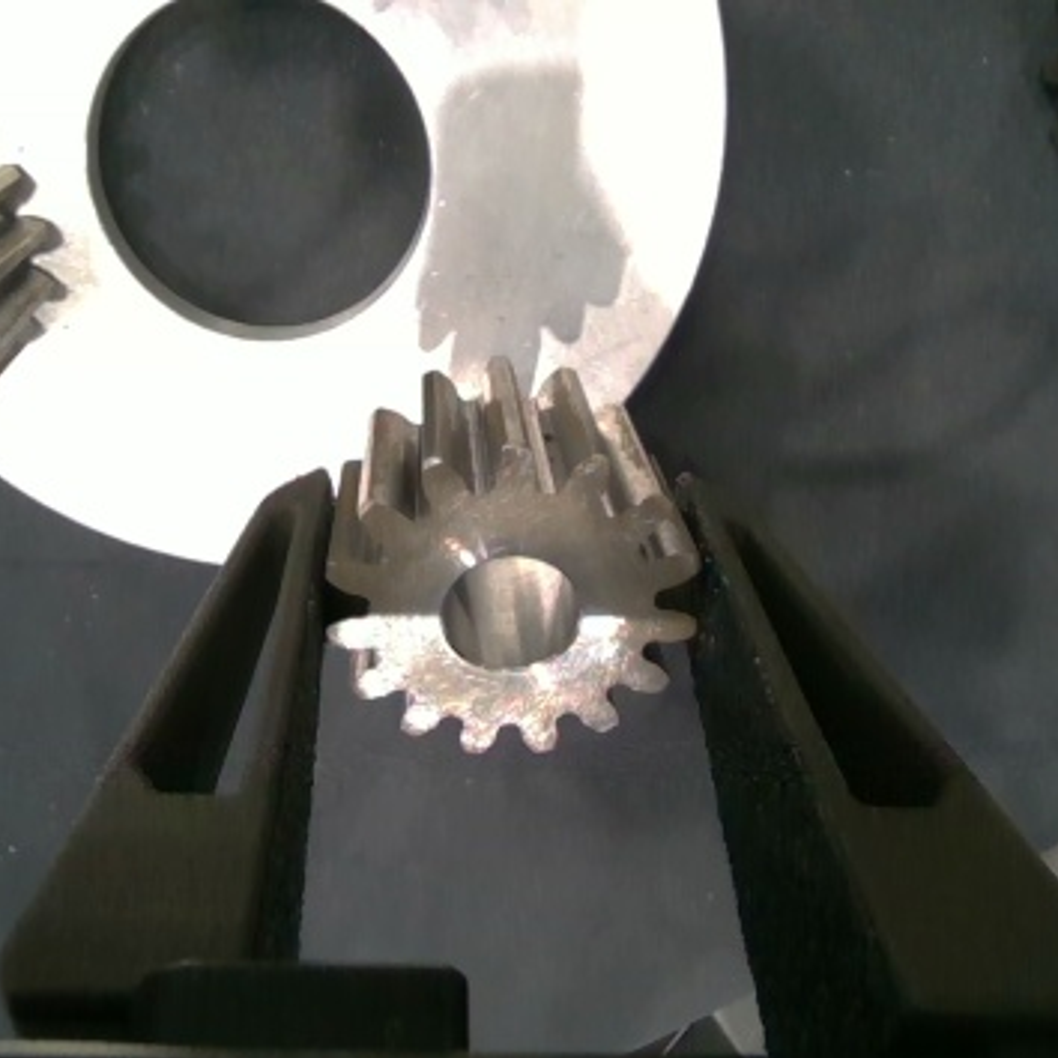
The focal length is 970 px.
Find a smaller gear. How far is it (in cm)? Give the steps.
Position in the image: (509, 566)
Edges: (330, 557), (694, 557)
Size in the image = 694 - 330 = 364 px
Actual size ≈ 3.9 cm
Distance = focal length · actual size / size in the image = 970 · 3.9 / 364 = 10.4 cm
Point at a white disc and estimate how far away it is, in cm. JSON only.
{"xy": [659, 180], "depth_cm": 14.9}
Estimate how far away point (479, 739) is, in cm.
12.0
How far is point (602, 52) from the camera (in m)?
0.139
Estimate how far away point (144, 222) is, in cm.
15.2
